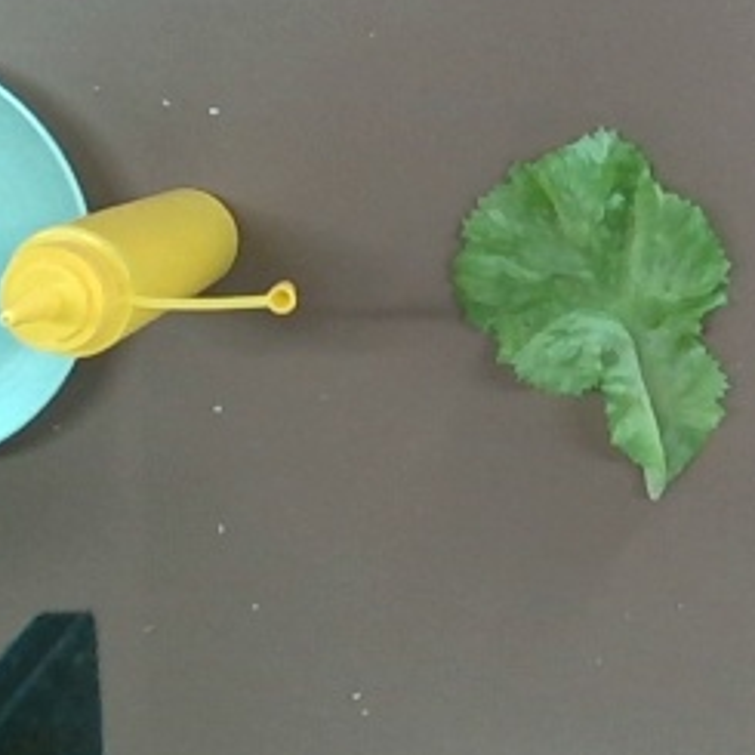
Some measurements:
<question>Which way would a fan aimed from the green lettuce leaf at the yellow squeeze bottle at (115, 272) push the air, right or left as seen by the camera?</question>
<answer>left</answer>
<question>If only the left half of the picture were kept, would the green lettuce leaf be cropped out?</question>
<answer>yes</answer>
